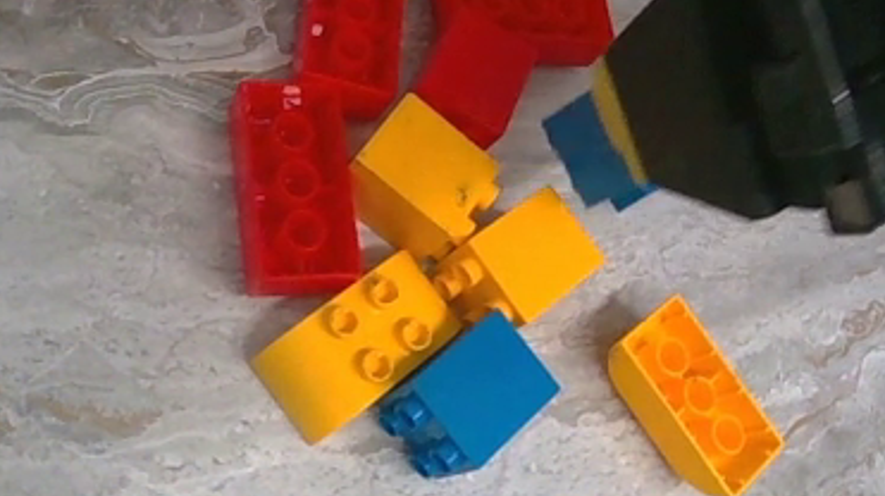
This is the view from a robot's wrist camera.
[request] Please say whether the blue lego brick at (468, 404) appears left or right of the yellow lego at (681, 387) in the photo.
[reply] Left
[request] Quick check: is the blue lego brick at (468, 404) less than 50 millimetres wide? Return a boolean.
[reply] True
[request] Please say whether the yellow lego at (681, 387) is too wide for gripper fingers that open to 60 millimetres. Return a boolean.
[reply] False
